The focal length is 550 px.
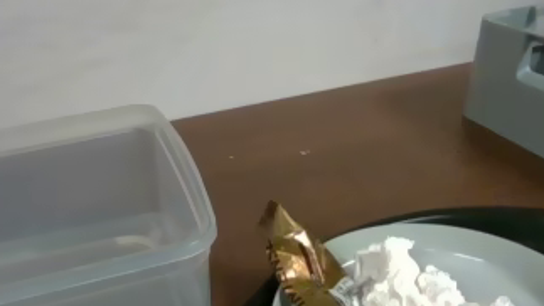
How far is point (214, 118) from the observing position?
639 millimetres

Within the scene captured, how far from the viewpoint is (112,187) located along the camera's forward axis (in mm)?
409

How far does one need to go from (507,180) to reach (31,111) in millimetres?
477

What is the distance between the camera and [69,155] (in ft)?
1.263

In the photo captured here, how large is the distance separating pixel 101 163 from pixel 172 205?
78mm

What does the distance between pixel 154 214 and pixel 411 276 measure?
0.208 metres

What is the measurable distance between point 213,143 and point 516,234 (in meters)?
0.303

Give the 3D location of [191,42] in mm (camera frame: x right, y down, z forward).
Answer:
(-92, -122, 614)

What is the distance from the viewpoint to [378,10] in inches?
26.98

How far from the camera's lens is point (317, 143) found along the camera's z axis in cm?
56.9

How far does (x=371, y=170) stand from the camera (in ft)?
1.691

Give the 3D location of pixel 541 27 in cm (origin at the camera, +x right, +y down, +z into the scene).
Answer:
(28.1, -13.1, 61.2)

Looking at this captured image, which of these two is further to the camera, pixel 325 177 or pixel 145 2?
pixel 145 2

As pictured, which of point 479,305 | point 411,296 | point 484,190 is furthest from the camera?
point 484,190

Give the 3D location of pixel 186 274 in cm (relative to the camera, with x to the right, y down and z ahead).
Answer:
(-3.9, 5.5, 24.3)

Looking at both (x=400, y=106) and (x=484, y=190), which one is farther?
(x=400, y=106)

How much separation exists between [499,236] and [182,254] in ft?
0.855

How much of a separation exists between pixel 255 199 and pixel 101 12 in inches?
10.32

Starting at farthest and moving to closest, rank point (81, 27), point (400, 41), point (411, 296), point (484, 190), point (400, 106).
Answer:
point (400, 41) → point (400, 106) → point (81, 27) → point (484, 190) → point (411, 296)

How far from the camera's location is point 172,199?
34.7 cm

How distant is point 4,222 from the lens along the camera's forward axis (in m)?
0.393

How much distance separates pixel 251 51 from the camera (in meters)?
0.644

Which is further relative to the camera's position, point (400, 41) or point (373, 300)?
point (400, 41)
